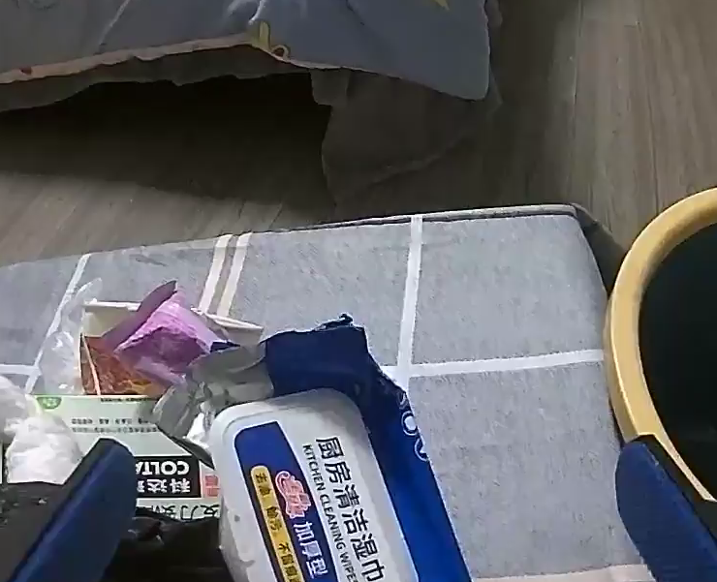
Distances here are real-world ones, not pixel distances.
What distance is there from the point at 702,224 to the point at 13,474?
0.392m

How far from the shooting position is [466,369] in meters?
0.313

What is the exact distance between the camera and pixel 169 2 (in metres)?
0.663

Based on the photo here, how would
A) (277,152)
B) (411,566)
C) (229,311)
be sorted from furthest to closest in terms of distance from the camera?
(277,152), (229,311), (411,566)

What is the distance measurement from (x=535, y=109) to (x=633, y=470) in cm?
83.5

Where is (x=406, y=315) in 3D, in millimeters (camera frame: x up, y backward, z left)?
(-14, -344, -28)

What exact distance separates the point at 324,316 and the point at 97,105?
966 mm

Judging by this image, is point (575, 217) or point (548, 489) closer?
point (548, 489)

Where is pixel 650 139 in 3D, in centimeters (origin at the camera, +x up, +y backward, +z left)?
(21.8, -76.9, -42.1)

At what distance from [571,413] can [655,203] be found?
0.518 m

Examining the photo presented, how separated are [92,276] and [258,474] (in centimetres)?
26.5

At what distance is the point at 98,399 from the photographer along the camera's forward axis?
0.884 feet

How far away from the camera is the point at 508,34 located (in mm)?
1016

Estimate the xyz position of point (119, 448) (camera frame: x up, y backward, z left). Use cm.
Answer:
(-3.0, -10.4, 4.5)

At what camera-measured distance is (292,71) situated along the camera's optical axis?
0.732m

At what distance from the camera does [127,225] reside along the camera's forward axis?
0.817 meters

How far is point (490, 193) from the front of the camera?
742 millimetres

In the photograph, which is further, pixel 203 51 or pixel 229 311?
pixel 203 51

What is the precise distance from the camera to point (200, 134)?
939 millimetres

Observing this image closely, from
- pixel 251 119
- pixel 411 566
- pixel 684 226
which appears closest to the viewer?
pixel 411 566

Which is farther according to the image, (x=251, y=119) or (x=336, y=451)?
(x=251, y=119)

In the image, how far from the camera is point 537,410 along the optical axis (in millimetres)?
289

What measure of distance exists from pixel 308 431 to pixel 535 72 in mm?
867
